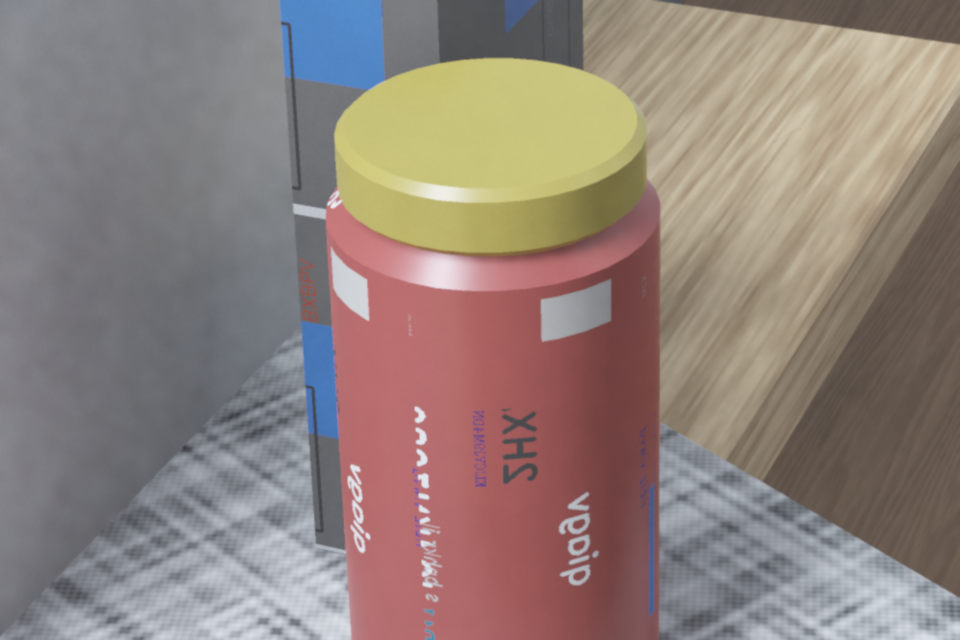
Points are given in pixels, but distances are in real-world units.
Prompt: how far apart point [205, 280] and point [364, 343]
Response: 16.1 cm

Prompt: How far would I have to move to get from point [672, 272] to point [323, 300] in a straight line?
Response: 17.7 cm

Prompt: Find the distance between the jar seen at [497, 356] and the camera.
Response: 59.0 cm

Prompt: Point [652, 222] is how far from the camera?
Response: 60.3 cm

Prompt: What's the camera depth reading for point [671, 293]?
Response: 82.5 cm

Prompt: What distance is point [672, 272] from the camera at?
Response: 83.5 cm

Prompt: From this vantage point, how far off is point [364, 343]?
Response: 60.3 cm

